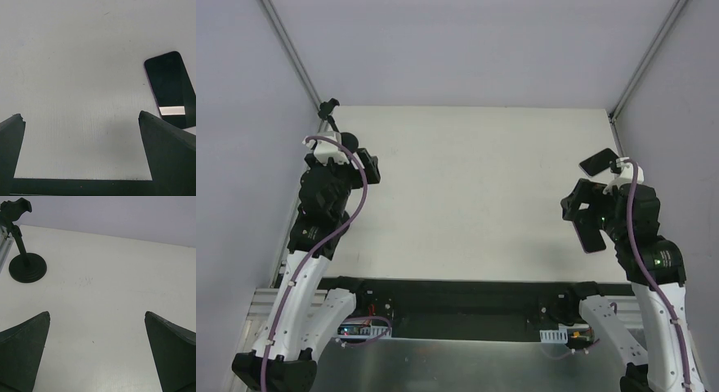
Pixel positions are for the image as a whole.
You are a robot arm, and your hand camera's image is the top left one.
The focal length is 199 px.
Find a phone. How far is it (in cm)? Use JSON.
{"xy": [173, 89], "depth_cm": 37.4}
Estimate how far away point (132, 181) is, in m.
0.372
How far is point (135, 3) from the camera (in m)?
0.418
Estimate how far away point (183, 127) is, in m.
0.360
